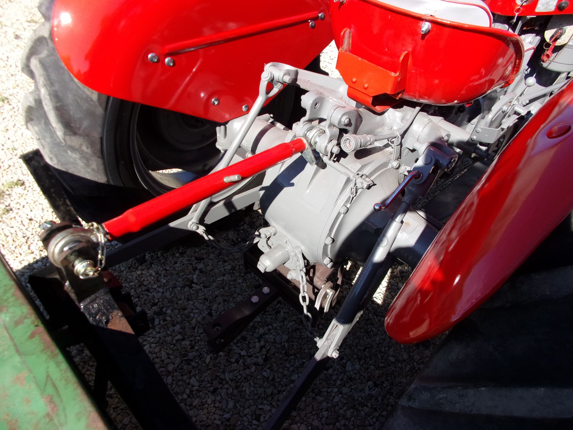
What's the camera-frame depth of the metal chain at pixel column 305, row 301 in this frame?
119.5 cm

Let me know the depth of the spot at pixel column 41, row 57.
102.1 cm

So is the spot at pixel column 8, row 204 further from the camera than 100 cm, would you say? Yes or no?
yes

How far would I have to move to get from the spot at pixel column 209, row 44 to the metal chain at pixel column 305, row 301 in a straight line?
67.6 cm

